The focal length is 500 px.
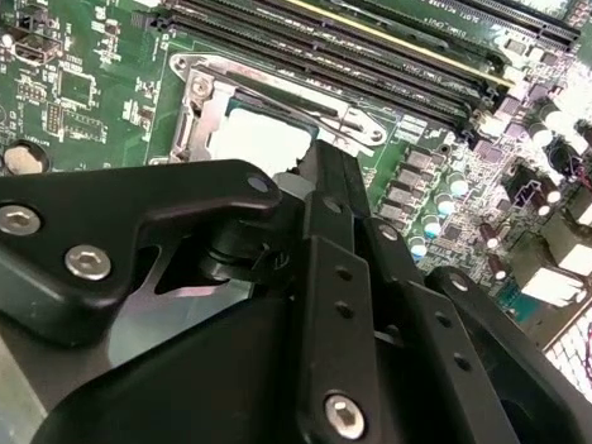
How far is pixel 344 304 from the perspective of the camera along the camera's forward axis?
8.3cm

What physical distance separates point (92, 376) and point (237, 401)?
21 mm

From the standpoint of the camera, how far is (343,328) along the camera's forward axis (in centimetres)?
7.8

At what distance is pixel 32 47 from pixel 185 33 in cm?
6.5

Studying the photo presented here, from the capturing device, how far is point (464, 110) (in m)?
0.214

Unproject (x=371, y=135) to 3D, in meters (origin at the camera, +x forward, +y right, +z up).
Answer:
(0.230, 0.034, 0.040)

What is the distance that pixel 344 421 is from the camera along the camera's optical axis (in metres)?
0.062

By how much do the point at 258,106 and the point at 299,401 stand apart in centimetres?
17.6

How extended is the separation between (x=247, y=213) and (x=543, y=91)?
16.6cm

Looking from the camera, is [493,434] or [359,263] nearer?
[493,434]

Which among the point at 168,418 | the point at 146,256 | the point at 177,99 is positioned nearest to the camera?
the point at 168,418

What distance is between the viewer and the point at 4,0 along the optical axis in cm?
21.1

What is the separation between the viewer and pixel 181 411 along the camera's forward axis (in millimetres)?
63

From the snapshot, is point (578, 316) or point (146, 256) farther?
point (578, 316)

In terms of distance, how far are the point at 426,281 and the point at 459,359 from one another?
3.5 centimetres

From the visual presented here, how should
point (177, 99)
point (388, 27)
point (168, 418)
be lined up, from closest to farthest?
point (168, 418)
point (388, 27)
point (177, 99)

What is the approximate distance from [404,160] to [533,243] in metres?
0.077

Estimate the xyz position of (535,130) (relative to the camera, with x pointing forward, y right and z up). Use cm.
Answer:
(21.6, 10.4, 3.9)

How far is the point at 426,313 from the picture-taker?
92 millimetres

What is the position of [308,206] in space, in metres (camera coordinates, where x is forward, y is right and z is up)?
(0.113, 0.003, 0.003)

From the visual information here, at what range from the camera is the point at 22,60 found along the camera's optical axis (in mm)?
226

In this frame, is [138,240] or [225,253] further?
[225,253]

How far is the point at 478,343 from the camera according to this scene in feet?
0.347
